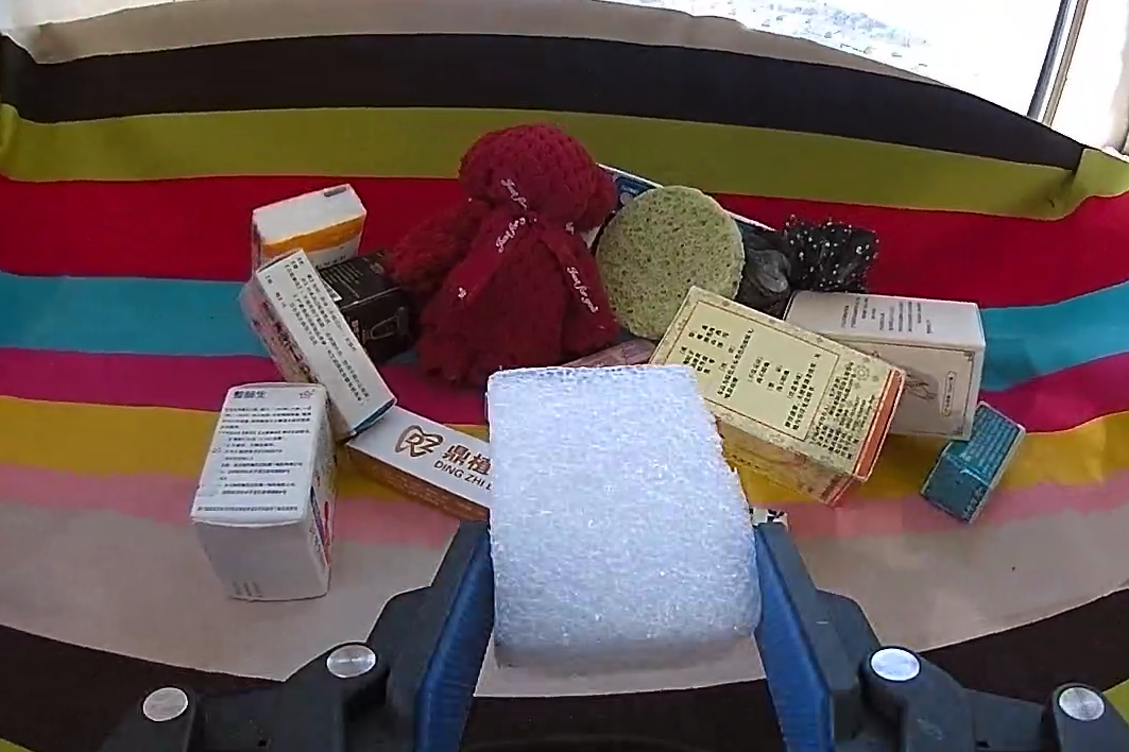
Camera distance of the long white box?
Around 222mm.
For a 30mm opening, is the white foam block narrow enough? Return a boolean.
False
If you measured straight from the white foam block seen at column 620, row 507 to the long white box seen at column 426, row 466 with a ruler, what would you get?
Around 124mm.
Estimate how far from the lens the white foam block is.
Around 119mm.
